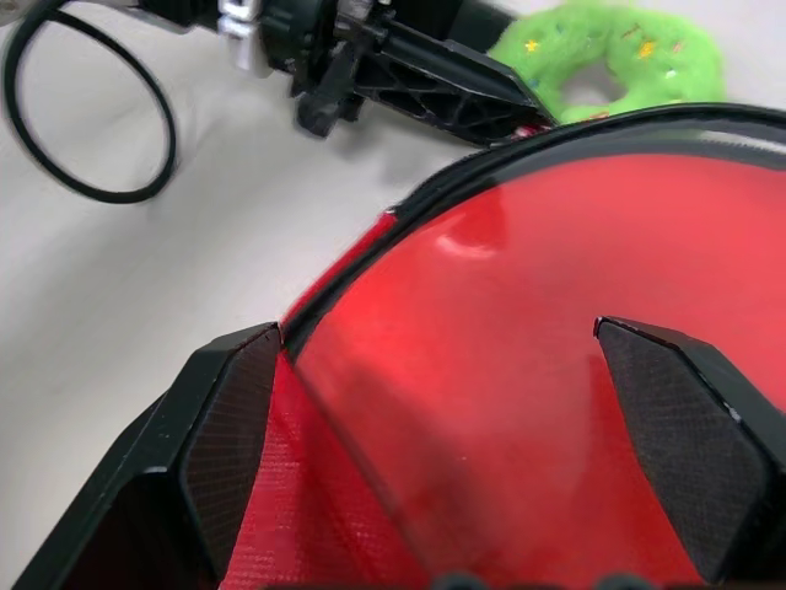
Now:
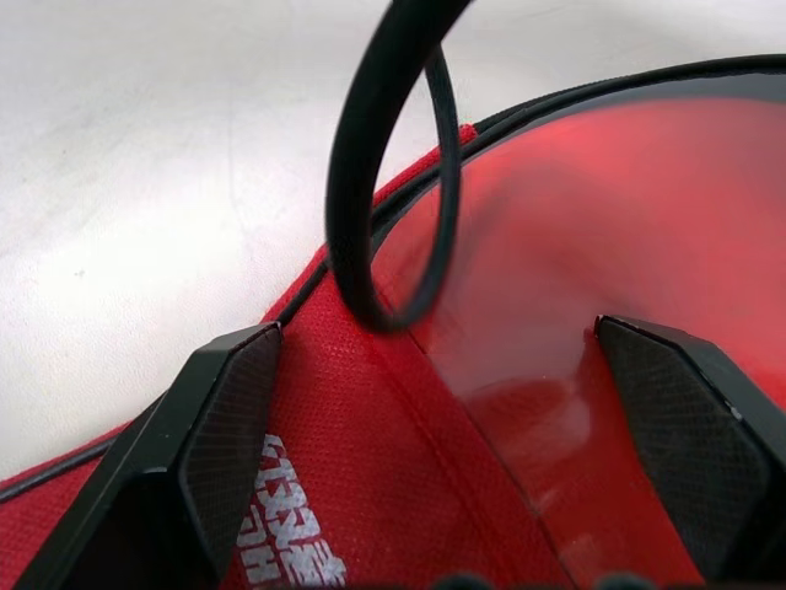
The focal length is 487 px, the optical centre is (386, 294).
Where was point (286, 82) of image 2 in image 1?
[251, 218]
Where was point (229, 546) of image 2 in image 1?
on the gripper
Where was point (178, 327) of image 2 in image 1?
hidden
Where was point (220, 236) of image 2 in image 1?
hidden
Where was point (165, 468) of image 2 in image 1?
on the gripper
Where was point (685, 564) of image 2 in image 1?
on the gripper
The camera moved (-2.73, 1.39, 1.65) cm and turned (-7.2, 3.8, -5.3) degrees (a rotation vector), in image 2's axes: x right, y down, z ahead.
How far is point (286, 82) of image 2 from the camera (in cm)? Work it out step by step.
Match in image 1: (251, 218)
Lens distortion: small
Without the rotation = (251, 218) rotated by (7.2, -3.8, 5.3) degrees = (222, 137)
Parallax in x = 222 − 286 = -64 px
Pixels from centre = 222 − 386 = -164 px
Depth = (focal length × move right − pixels from centre × move ahead) ÷ parallax = (487 × (-2.73) − (-164) × 1.65) ÷ (-64) = (-1329.51 − (-270.6)) ÷ (-64) = -1058.91 ÷ (-64) = 16.5 cm
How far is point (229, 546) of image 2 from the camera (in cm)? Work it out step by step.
Match in image 1: it moves with the camera, so can't triangulate
Depth by eye ≈ 7.0 cm
